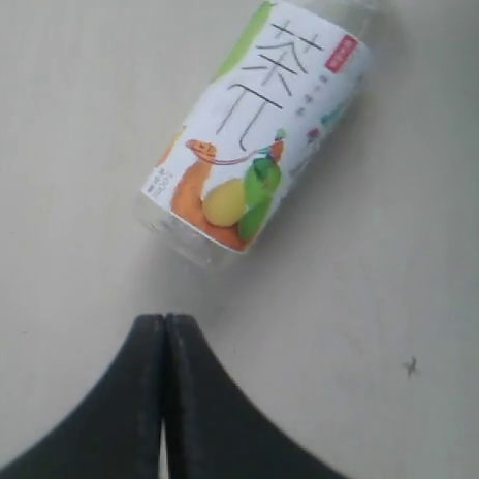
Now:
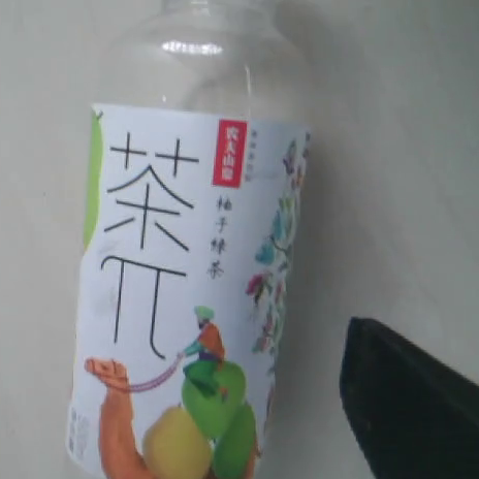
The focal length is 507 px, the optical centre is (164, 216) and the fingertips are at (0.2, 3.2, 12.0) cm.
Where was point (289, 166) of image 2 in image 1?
[358, 82]
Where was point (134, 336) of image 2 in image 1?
[231, 133]
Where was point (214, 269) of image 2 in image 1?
[299, 111]
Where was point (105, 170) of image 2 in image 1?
[261, 35]
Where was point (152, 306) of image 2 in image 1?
[252, 119]
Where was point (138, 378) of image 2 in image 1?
[222, 157]
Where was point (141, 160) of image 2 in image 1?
[288, 37]
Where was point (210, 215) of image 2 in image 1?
[313, 81]
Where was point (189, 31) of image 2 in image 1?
out of view
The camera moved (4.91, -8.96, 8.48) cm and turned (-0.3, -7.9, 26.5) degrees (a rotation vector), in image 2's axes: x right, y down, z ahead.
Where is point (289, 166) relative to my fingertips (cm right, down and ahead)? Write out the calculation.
Same point in image 1: (358, 82)
Lens distortion: small
With the camera's turn undone = (358, 82) rotated by (0.3, 7.9, -26.5) degrees = (353, -21)
Parallax in y = -21 - 166 = -187 px
Pixels from centre = -21 - 216 = -237 px
Depth = (focal length * move down - pixels from centre * move ahead) / parallax = (507 * (-8.96) - (-237) * 8.48) / (-187) = (-4542.72 - (-2009.76)) / (-187) = -2532.96 / (-187) = 13.5 cm
Right of the camera = (x - centre x) * depth / focal length = (289 - 164) * 13.5 / 507 = 3.3 cm
Down from the camera = (y - centre y) * depth / focal length = (166 - 216) * 13.5 / 507 = -1.3 cm
Offset = (right, down, depth) - fingertips = (3.3, -1.3, 13.5) - (0.2, 3.2, 12.0) = (3.1, -4.5, 1.5) cm
If I closed now, would that point be between the fingertips? no
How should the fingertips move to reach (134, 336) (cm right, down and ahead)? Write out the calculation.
Same point in image 1: (231, 133)
Lens distortion: small
With the camera's turn undone = (231, 133) rotated by (0.3, 7.9, -26.5) degrees = (255, 91)
Parallax in y = 91 - 336 = -245 px
Pixels from centre = 91 - 216 = -125 px
Depth = (focal length * move down - pixels from centre * move ahead) / parallax = (507 * (-8.96) - (-125) * 8.48) / (-245) = (-4542.72 - (-1060)) / (-245) = -3482.72 / (-245) = 14.2 cm
Right of the camera = (x - centre x) * depth / focal length = (134 - 164) * 14.2 / 507 = -0.8 cm
Down from the camera = (y - centre y) * depth / focal length = (336 - 216) * 14.2 / 507 = 3.4 cm
Offset = (right, down, depth) - fingertips = (-0.8, 3.4, 14.2) - (0.2, 3.2, 12.0) = (-1.0, 0.2, 2.2) cm
If I closed now, would that point be between the fingertips? no
